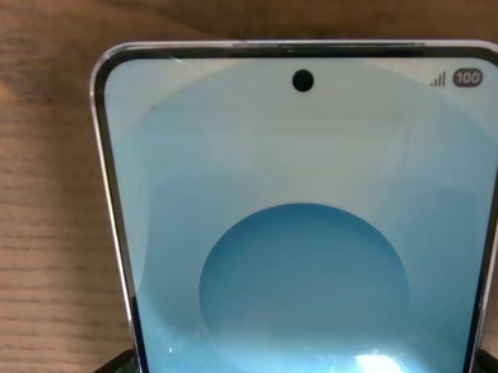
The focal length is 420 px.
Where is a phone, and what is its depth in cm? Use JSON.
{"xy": [305, 157], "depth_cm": 7.1}
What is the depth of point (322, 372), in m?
0.087
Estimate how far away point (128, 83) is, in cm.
6.8
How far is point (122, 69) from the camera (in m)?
0.068
